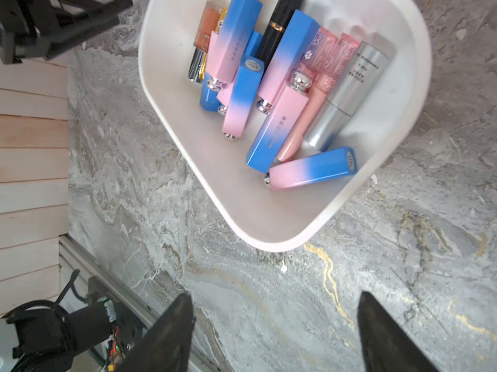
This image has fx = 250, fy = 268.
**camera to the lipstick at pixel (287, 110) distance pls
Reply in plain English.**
Seen from the camera, the lipstick at pixel (287, 110) lies at a depth of 19.8 cm.

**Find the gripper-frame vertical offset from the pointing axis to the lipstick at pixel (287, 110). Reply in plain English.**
From the hand camera's perspective, the lipstick at pixel (287, 110) is offset from the gripper centerline by 3.4 cm up.

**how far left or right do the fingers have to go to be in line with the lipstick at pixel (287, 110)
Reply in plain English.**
Lining my fingers up with the lipstick at pixel (287, 110) takes a sideways move of 0.5 cm to the right.

